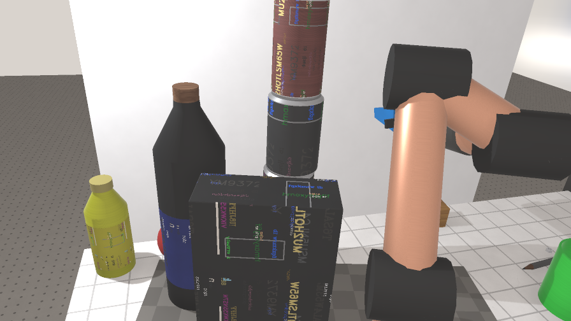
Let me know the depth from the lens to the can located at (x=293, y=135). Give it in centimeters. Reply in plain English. In this image, the depth of the can located at (x=293, y=135) is roughly 51.3 cm.
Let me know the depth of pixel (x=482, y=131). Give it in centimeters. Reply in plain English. In this image, the depth of pixel (x=482, y=131) is roughly 38.3 cm.
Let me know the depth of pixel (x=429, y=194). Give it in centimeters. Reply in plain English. In this image, the depth of pixel (x=429, y=194) is roughly 37.4 cm.
